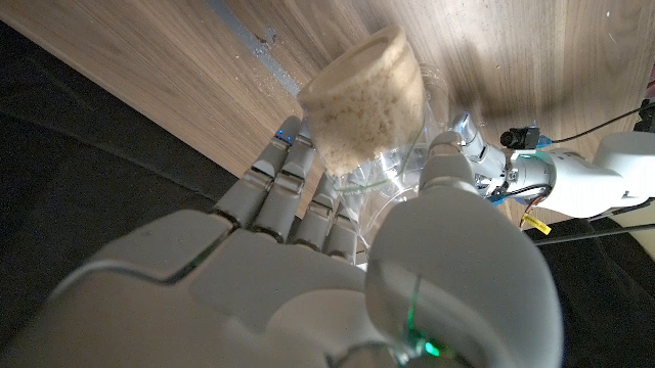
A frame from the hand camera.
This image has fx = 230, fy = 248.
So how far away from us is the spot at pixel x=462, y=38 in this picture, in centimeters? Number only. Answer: 31.1
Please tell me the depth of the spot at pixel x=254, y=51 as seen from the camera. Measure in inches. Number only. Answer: 13.4
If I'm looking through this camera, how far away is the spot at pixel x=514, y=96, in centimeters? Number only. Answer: 37.3
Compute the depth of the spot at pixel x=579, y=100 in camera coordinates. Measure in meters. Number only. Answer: 0.375
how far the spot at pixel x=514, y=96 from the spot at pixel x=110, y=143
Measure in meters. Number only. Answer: 0.681
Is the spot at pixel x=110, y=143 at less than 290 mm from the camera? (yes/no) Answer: no
